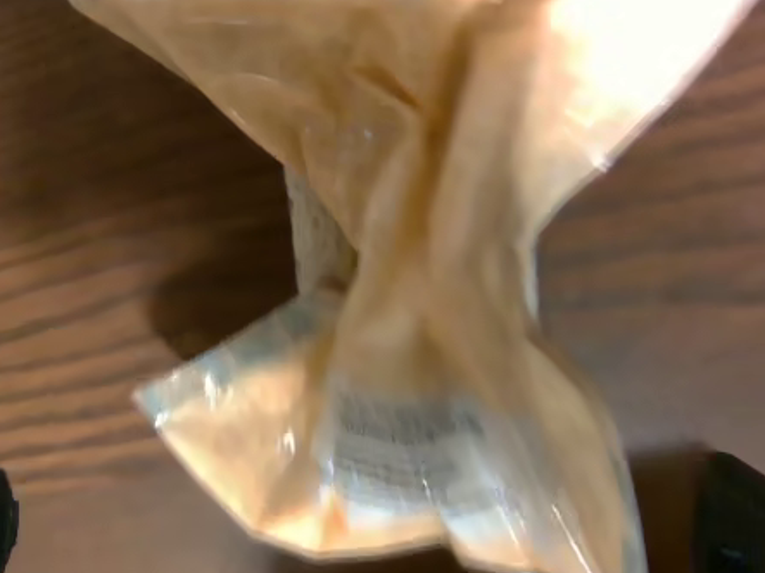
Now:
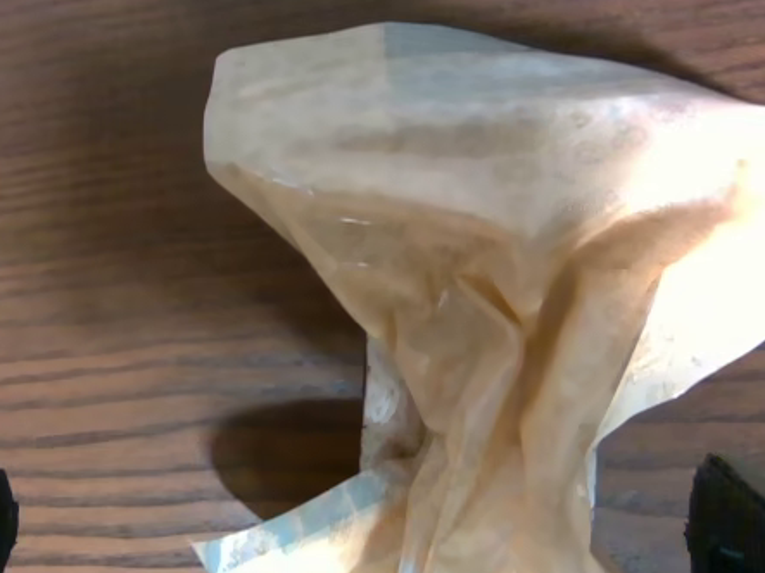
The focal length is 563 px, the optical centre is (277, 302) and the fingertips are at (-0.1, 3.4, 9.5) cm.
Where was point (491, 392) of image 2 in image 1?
[390, 177]
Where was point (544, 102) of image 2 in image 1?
out of view
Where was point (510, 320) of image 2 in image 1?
[405, 102]
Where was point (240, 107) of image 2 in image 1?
out of view
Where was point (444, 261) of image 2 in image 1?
[335, 58]
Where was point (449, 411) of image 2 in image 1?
[359, 213]
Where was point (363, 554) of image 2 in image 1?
[305, 384]
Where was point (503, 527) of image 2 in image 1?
[418, 307]
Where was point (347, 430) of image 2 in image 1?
[282, 276]
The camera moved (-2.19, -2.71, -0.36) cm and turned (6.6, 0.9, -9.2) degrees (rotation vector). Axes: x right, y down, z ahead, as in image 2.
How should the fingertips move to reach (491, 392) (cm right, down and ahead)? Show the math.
Same point in image 1: (390, 177)
Lens distortion: small
Without the rotation = (390, 177) rotated by (-6.6, -0.9, 9.2) degrees = (392, 262)
Disparity in y = 262 − 392 = -130 px
Pixels from centre = 262 − 302 = -40 px
Depth = (focal length × move down − pixels from centre × move ahead) / disparity = (563 × (-2.71) − (-40) × (-0.36)) / (-130) = (-1525.73 − 14.4) / (-130) = -1540.13 / (-130) = 11.8 cm
Right of the camera = (x − centre x) × depth / focal length = (491 − 277) × 11.8 / 563 = 4.5 cm
Down from the camera = (y − centre y) × depth / focal length = (392 − 302) × 11.8 / 563 = 1.9 cm
Offset = (right, down, depth) − fingertips = (4.5, 1.9, 11.8) − (-0.1, 3.4, 9.5) = (4.6, -1.5, 2.3) cm
Is that point where the fingertips would close? no
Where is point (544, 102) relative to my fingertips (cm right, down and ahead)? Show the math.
Same point in image 1: out of view, so can't triangulate
Estimated depth ≈ 11.7 cm
Right of the camera = (x − centre x) × depth / focal length = (544 − 277) × 11.7 / 563 = 5.5 cm
Down from the camera = (y − centre y) × depth / focal length = (102 − 302) × 11.7 / 563 = -4.2 cm
Offset = (right, down, depth) − fingertips = (5.5, -4.2, 11.7) − (-0.1, 3.4, 9.5) = (5.6, -7.6, 2.2) cm
Is that point where the fingertips would close? no
